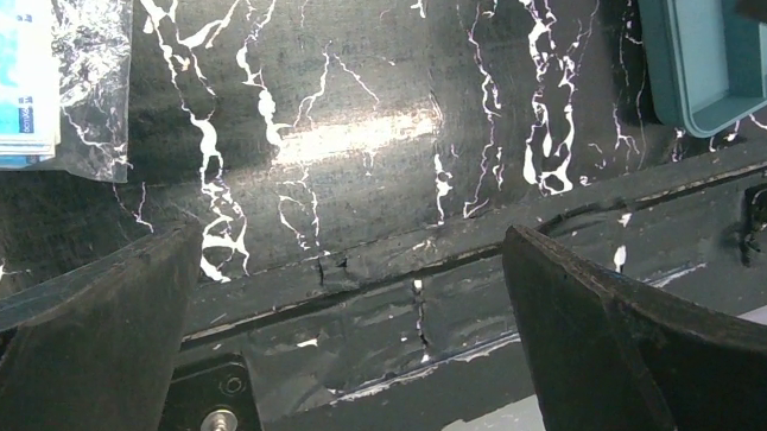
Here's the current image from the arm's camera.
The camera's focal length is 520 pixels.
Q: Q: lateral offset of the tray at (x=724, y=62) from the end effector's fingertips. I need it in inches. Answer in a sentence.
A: Taken left-right from the claw, the tray at (x=724, y=62) is located 10.6 inches to the right.
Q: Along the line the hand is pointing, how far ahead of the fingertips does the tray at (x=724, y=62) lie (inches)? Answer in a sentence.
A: The gripper's remaining advance to be level with the tray at (x=724, y=62) is 8.6 inches.
